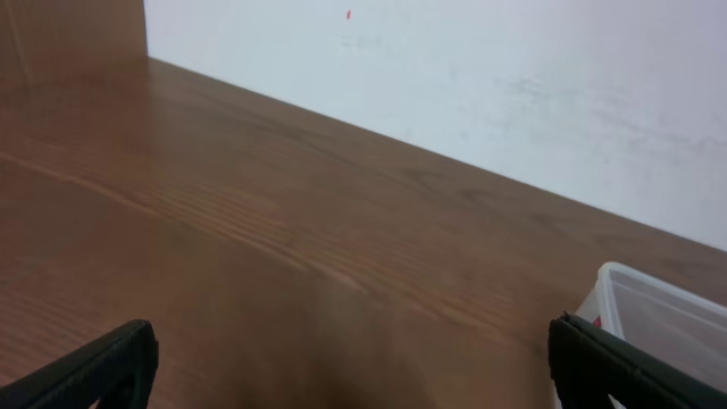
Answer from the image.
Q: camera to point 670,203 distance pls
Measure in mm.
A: 582 mm.
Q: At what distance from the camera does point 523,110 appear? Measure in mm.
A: 553 mm.
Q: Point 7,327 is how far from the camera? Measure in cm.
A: 24.9 cm.
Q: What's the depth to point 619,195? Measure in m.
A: 0.591 m.
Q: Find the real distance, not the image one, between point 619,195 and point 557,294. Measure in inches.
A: 11.4 in.
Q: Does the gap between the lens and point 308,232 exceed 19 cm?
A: Yes.
